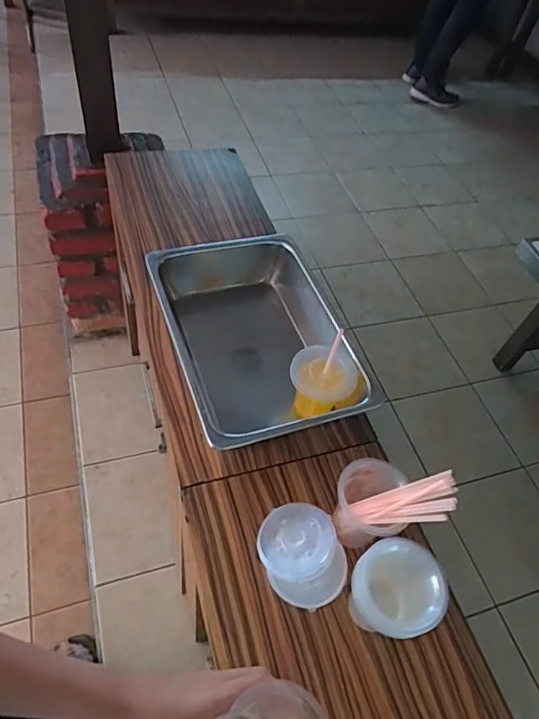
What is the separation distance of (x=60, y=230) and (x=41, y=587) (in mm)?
826

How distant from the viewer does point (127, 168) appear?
1.007 m

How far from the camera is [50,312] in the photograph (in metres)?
1.589

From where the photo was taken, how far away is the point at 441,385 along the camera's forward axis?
5.080ft

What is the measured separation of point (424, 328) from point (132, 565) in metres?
1.141

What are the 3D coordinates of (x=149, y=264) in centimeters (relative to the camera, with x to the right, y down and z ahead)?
(-18.4, -14.7, 77.0)

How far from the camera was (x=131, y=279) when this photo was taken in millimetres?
1026

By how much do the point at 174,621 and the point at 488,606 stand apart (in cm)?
72.6

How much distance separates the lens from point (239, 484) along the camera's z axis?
681mm

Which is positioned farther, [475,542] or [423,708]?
[475,542]

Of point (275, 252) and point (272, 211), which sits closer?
point (275, 252)

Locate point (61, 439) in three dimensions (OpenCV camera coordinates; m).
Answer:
(-0.575, 0.222, 1.384)

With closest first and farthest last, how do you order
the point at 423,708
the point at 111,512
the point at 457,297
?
the point at 423,708, the point at 111,512, the point at 457,297

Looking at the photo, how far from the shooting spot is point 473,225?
2.140 meters

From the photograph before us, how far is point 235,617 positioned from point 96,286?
97.6cm

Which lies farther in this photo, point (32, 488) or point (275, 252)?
point (32, 488)

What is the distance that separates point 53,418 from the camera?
1423mm

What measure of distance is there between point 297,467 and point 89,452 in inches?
29.61

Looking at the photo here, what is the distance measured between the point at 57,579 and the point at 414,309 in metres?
1.321

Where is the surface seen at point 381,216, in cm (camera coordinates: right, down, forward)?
(47.2, -60.3, 211.1)

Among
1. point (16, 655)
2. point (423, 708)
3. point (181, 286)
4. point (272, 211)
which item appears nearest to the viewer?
point (16, 655)

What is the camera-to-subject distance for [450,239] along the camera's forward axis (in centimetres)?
215.7

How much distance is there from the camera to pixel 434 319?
5.546 feet
